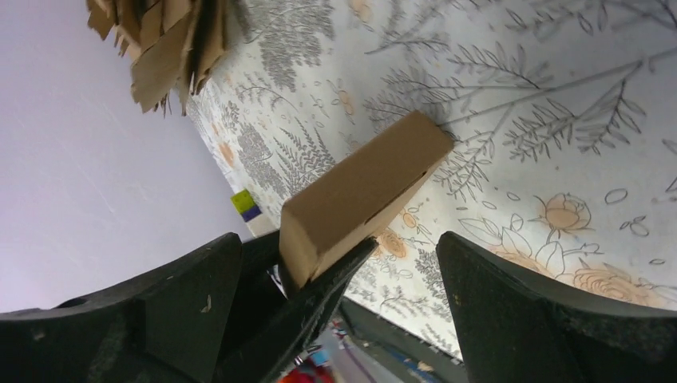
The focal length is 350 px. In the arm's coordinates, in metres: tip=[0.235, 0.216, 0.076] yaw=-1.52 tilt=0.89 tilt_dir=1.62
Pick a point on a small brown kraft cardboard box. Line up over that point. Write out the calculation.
Small brown kraft cardboard box: at (346, 207)
Going straight down, the gripper lands at: (339, 237)
Error right in the picture ≈ -0.001 m
Error up in the picture ≈ 0.016 m
Picture right, in the arm's axes = (cos(yaw), sin(yaw)) = (cos(-1.52), sin(-1.52)) = (0.051, -0.999)
Picture up, in the arm's axes = (-sin(yaw), cos(yaw)) = (0.999, 0.051)
Move = error right × picture right + error up × picture up = -0.001 × (0.051, -0.999) + 0.016 × (0.999, 0.051) = (0.016, 0.002) m
New position = tip + move = (0.235, 0.216) + (0.016, 0.002) = (0.251, 0.218) m
Distance to move = √(0.016² + 0.002²) = 0.016 m
Already lined up (within 0.02 m)? 0.016 < 0.02, so yes
